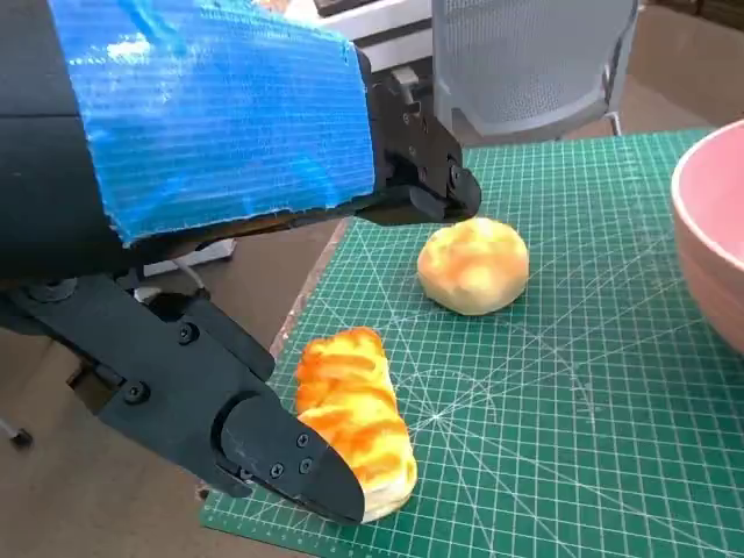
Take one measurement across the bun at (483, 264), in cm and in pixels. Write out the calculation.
Real span: about 7.8 cm
Edge pixels: (421, 285), (528, 250)
Apparent span = sqrt((528 - 421)^2 + (285 - 250)^2) = 113 px
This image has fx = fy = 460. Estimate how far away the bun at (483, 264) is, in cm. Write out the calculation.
Depth = focal length * real span / apparent span = 460 * 7.8 / 113 = 31.8 cm
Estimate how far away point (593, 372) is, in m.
0.270
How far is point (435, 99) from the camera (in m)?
1.033
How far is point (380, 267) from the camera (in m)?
0.390
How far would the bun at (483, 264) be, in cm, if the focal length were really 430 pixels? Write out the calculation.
Depth = focal length * real span / apparent span = 430 * 7.8 / 113 = 29.7 cm
